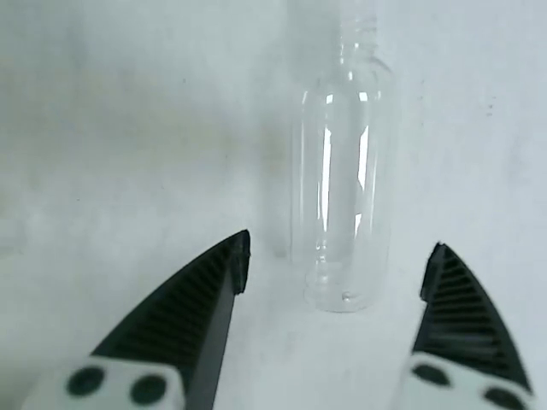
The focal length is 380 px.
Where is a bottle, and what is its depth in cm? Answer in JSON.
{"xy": [343, 136], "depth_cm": 17.9}
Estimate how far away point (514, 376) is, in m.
0.077
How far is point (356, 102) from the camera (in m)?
0.175
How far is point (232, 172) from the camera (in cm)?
18.2
